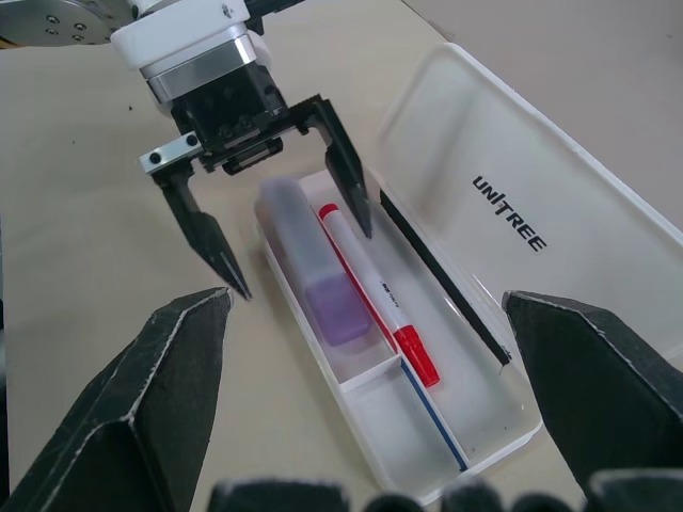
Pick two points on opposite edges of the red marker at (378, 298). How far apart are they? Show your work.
Real size ≈ 12.3 cm
Opposite edges: (322, 208), (432, 384)
Size in the image = √((432 − 322)² + (384 − 208)²) = 208 px
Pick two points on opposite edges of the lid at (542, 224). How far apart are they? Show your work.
Real size ≈ 9.3 cm
Opposite edges: (472, 307), (597, 161)
Size in the image = √((597 − 472)² + (307 − 161)²) = 192 px
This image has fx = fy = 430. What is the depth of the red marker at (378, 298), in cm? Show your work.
Distance from the camera = focal length × real size / size in the image = 430 × 12.3 / 208 = 25.4 cm
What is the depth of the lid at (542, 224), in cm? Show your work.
Distance from the camera = focal length × real size / size in the image = 430 × 9.3 / 192 = 20.8 cm
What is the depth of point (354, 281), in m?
0.240
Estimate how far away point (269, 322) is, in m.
0.242
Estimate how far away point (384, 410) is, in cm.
21.1
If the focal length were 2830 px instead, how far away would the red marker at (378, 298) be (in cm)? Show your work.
Distance from the camera = focal length × real size / size in the image = 2830 × 12.3 / 208 = 167.4 cm
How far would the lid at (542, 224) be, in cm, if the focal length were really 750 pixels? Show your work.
Distance from the camera = focal length × real size / size in the image = 750 × 9.3 / 192 = 36.3 cm
